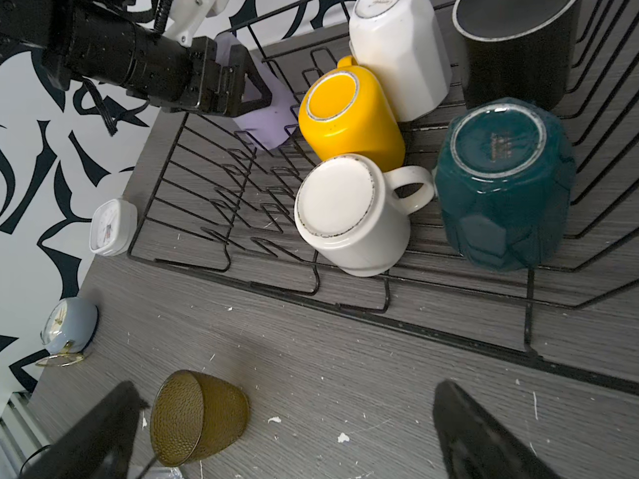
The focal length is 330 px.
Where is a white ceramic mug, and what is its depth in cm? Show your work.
Location: (353, 222)
Edges: (330, 260), (379, 168)
Apparent size = sqrt((379 - 330)**2 + (260 - 168)**2) = 104 px
Real size ~ 8.0 cm
Depth = focal length * real size / apparent size = 330 * 8.0 / 104 = 25.4 cm
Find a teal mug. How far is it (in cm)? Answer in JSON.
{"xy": [507, 154], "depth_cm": 18.5}
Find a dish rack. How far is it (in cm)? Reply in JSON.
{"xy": [241, 236], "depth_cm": 46.5}
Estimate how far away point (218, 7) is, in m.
0.358
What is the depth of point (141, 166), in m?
0.710
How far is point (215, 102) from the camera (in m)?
0.339
